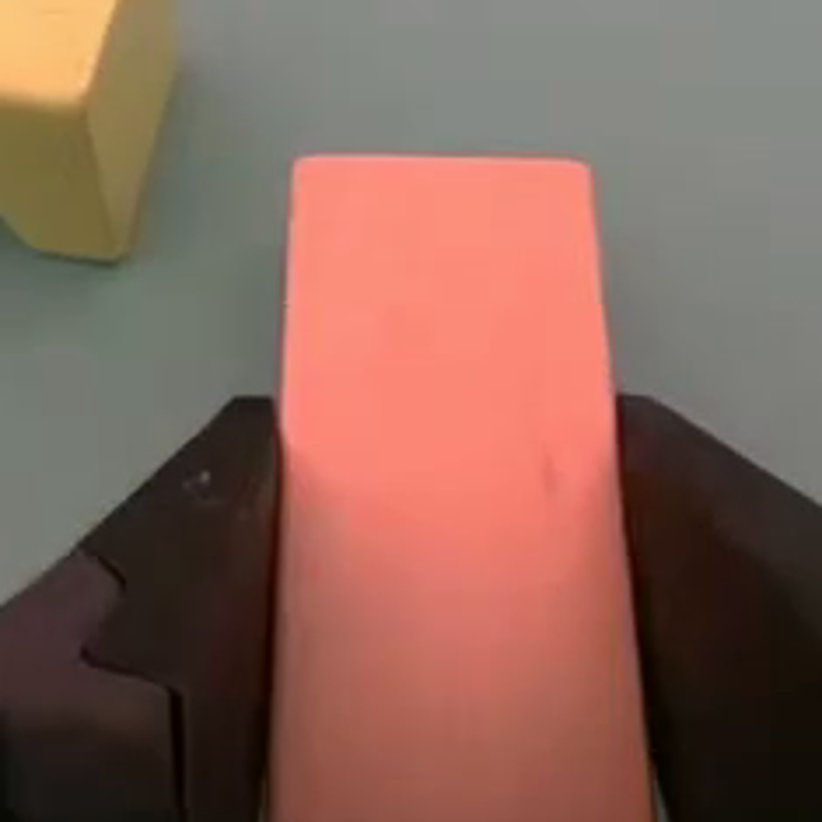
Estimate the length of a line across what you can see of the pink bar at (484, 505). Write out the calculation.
Actual size ≈ 2.7 cm
Endpoints: (285, 505), (617, 505)
Apparent size = 617 − 285 = 332 px
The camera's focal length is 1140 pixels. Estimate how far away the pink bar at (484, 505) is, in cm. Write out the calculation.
Distance = focal length × actual size / apparent size = 1140 × 2.7 / 332 = 9.3 cm
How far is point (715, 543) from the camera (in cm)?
7.7
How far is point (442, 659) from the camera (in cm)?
8.6
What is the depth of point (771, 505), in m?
0.080
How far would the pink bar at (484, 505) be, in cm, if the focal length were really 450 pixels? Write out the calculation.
Distance = focal length × actual size / apparent size = 450 × 2.7 / 332 = 3.7 cm
